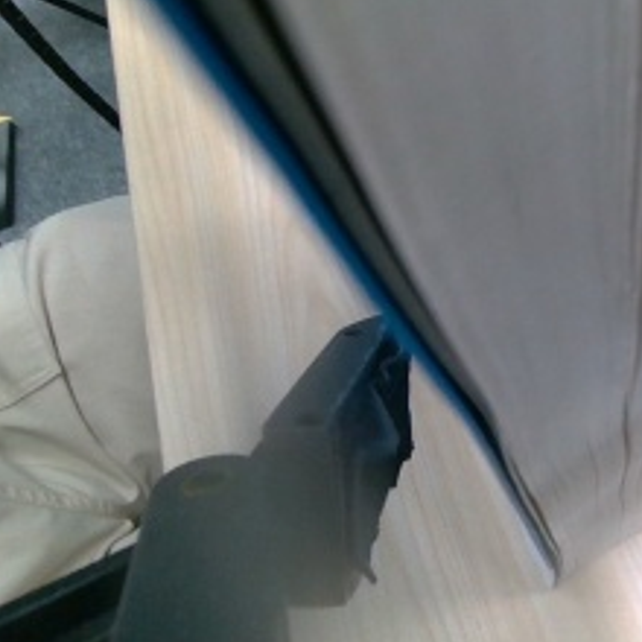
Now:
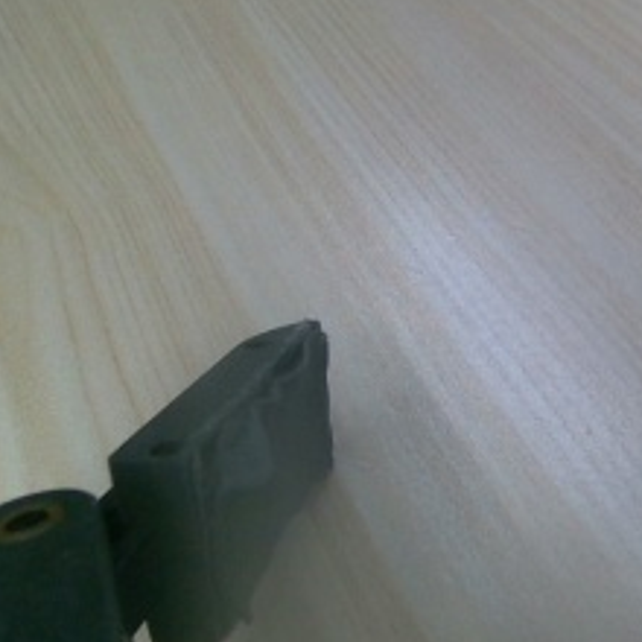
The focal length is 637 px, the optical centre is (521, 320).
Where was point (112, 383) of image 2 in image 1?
[413, 509]
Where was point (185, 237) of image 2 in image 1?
[448, 426]
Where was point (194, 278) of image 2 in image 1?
[453, 453]
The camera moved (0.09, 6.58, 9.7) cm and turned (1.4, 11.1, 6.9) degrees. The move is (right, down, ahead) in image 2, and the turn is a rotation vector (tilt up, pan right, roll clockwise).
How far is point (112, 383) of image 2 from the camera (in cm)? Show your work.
Same point in image 1: (413, 509)
Lens distortion: small
Corrected for the turn = (413, 509) rotated by (-1.4, -11.1, -6.9) degrees = (305, 556)
Shift in x = 305 − 112 = 193 px
Pixels from centre = 305 − 521 = -216 px
Depth = (focal length × move right − pixels from centre × move ahead) ÷ shift = (637 × 0.09 − (-216) × 9.7) ÷ 193 = (57.33 − (-2095.2)) ÷ 193 = 2152.53 ÷ 193 = 11.2 cm
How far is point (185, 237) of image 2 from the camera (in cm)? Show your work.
Same point in image 1: (448, 426)
Lens distortion: small
Corrected for the turn = (448, 426) rotated by (-1.4, -11.1, -6.9) degrees = (333, 463)
Shift in y = 463 − 237 = 226 px
Pixels from centre = 463 − 320 = 143 px
Depth = (focal length × move down − pixels from centre × move ahead) ÷ shift = (637 × 6.58 − 143 × 9.7) ÷ 226 = (4191.46 − 1387.1) ÷ 226 = 2804.36 ÷ 226 = 12.4 cm
